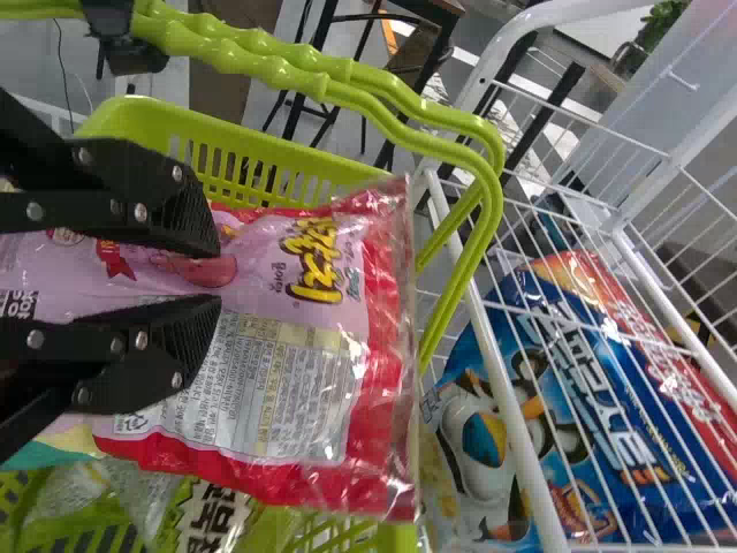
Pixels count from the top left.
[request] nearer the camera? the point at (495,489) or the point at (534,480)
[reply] the point at (534,480)
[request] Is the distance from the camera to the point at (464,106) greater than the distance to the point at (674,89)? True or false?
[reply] false
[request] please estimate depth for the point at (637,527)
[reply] 341 millimetres
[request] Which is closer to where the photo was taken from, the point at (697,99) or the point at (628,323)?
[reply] the point at (628,323)
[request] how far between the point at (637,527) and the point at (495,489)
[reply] 115 millimetres
